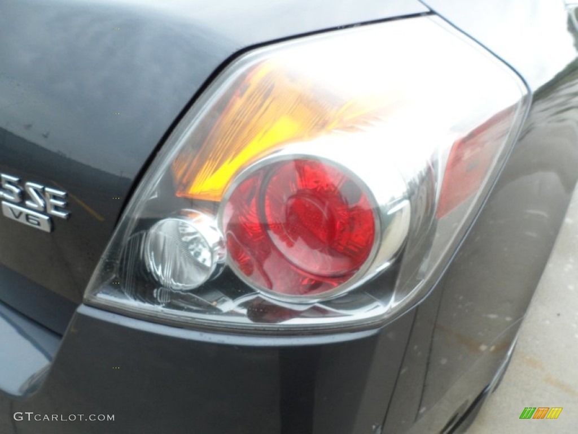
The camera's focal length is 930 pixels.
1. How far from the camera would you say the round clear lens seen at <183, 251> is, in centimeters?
I'd say 79 cm.
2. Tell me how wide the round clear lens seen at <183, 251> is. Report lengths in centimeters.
Close to 7 cm.
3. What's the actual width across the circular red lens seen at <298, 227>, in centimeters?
Maybe 13 cm.
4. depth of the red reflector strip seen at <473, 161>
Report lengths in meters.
0.83 m, roughly.
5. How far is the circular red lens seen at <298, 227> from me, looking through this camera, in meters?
Roughly 0.78 m.
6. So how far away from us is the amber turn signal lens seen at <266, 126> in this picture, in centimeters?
Somewhere near 78 cm.
